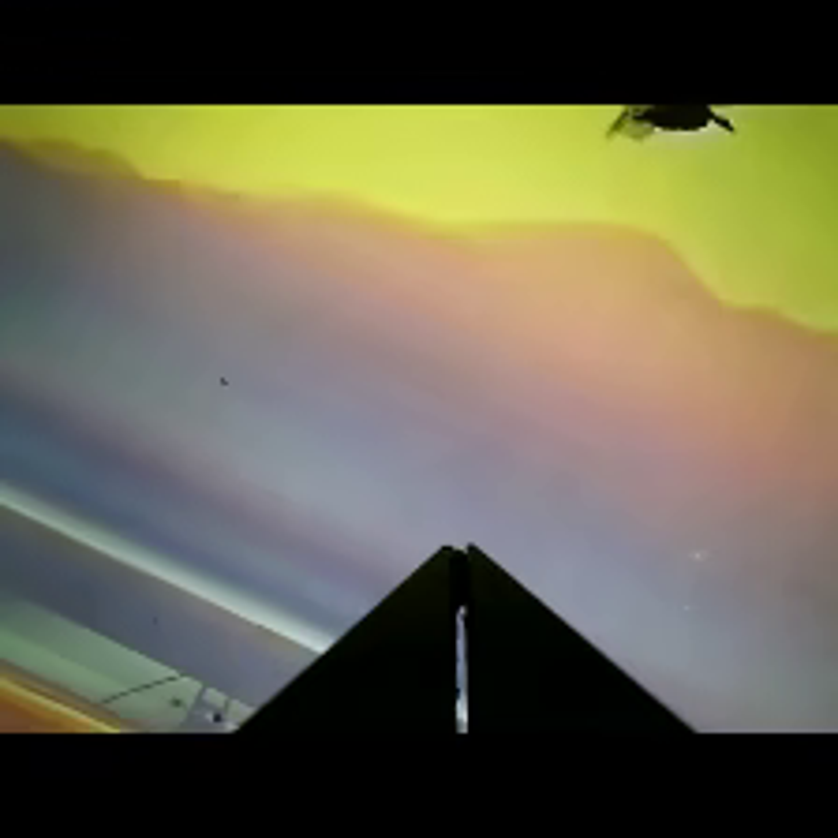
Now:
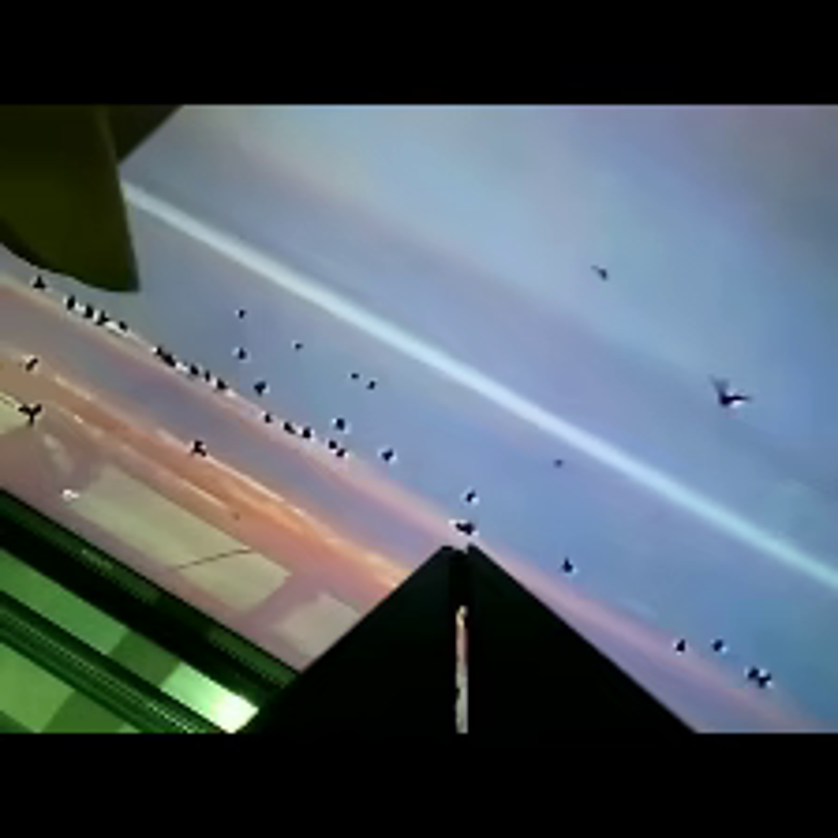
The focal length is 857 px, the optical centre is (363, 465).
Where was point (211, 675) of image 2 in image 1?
out of view
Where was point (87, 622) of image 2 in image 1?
out of view
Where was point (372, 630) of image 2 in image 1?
on the gripper
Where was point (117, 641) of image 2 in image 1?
out of view
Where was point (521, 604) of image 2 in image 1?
on the gripper
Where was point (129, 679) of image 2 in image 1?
out of view
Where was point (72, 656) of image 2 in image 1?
out of view
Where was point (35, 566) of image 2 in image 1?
out of view
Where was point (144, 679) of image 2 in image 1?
out of view
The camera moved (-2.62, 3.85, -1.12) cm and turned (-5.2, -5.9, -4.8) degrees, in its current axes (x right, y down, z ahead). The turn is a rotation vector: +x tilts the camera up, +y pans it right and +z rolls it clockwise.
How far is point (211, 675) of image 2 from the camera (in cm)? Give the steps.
Match in image 1: out of view, so can't triangulate
Estimated depth ≈ 53.3 cm
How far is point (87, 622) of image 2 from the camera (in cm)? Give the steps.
Match in image 1: out of view, so can't triangulate
Estimated depth ≈ 53.9 cm
